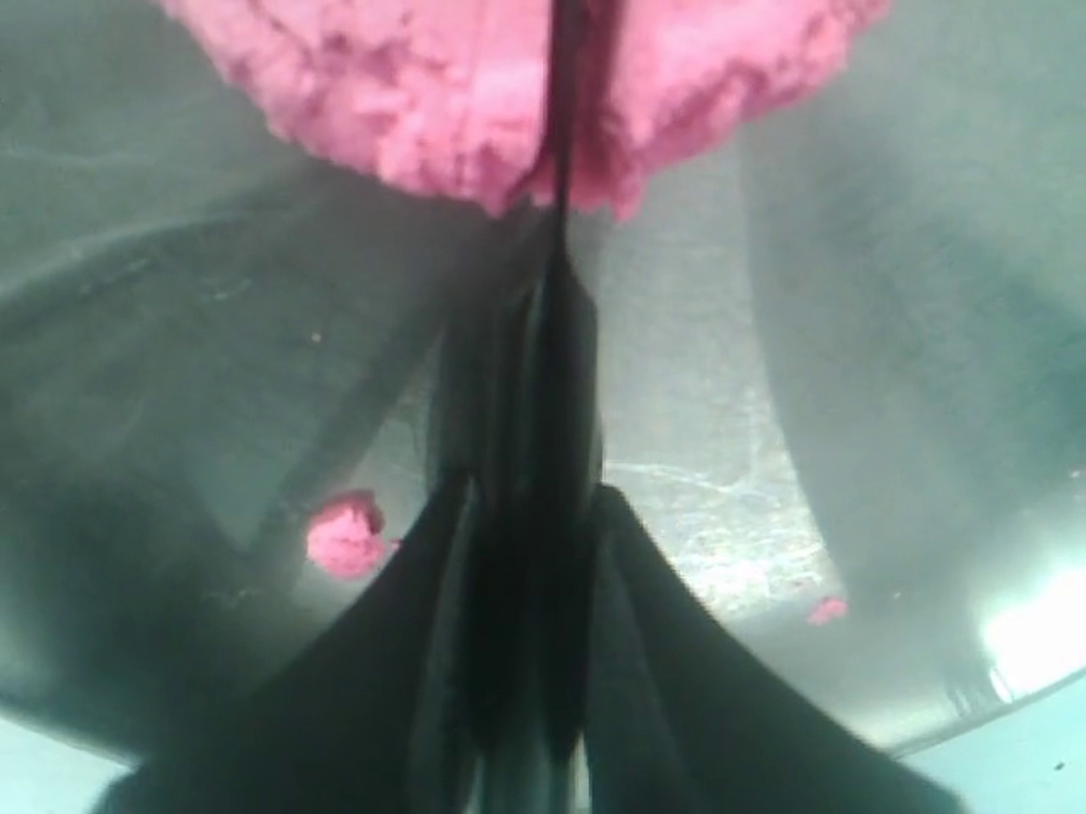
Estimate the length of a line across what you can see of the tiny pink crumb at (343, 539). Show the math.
Physical size ≈ 1.1 cm
Endpoints: (308, 556), (382, 521)
Apparent size = √((382 − 308)² + (556 − 521)²) = 82 px
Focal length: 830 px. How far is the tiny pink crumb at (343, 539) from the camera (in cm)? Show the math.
Distance = focal length × physical size ÷ apparent size = 830 × 1.1 ÷ 82 = 11.1 cm
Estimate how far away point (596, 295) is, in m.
0.108
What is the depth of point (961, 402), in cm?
12.4
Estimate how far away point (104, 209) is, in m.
0.095
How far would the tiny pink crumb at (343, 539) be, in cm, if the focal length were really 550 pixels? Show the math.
Distance = focal length × physical size ÷ apparent size = 550 × 1.1 ÷ 82 = 7.4 cm
